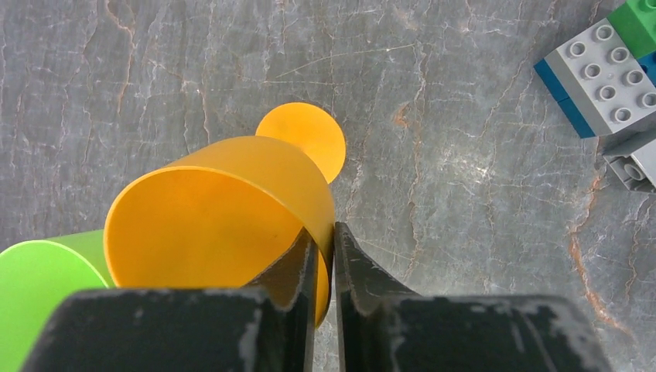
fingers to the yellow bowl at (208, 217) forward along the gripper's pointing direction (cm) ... 1.5
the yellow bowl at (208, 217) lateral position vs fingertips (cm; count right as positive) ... -6.1
